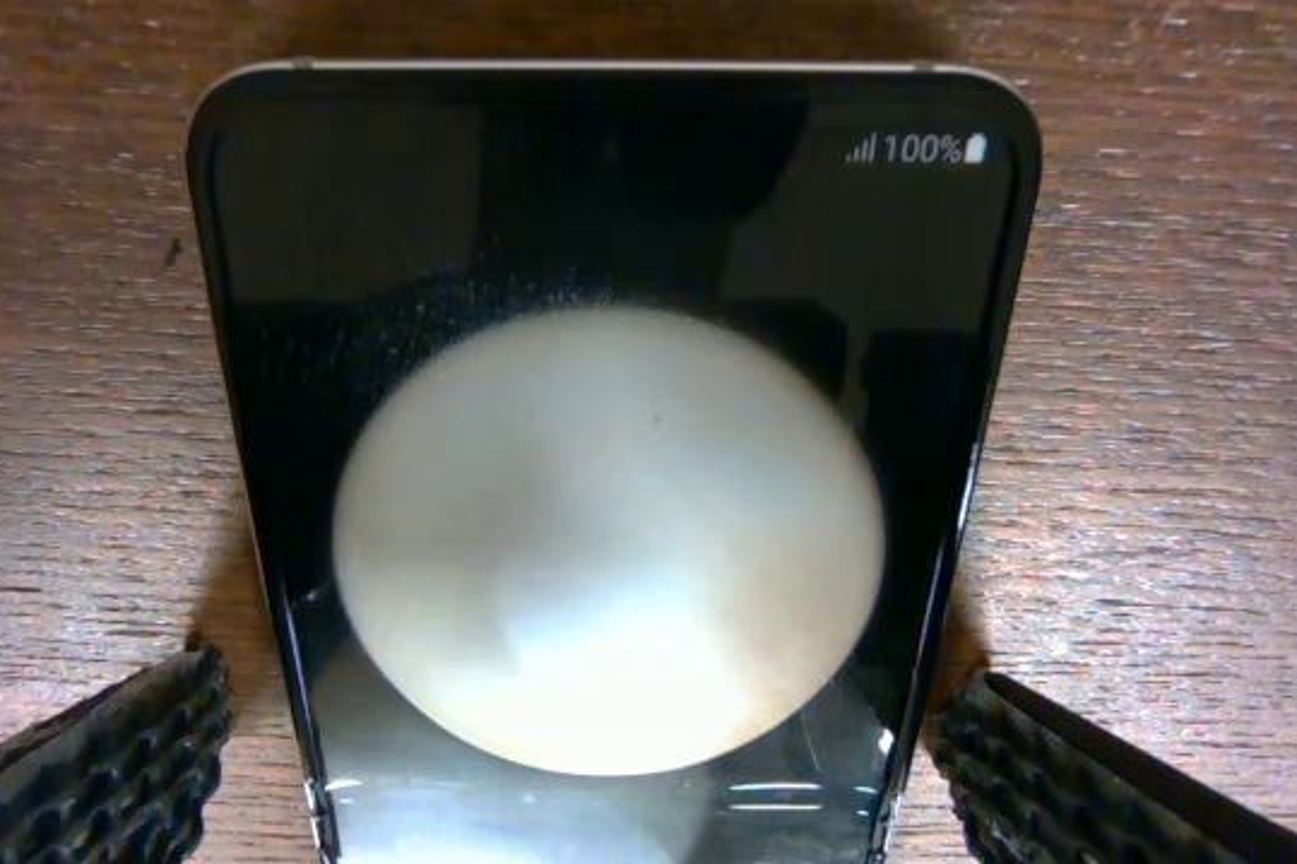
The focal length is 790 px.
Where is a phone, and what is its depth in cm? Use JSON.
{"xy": [441, 198], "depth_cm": 6.8}
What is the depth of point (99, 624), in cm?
9.3
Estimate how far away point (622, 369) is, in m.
0.072
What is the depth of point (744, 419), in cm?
7.4
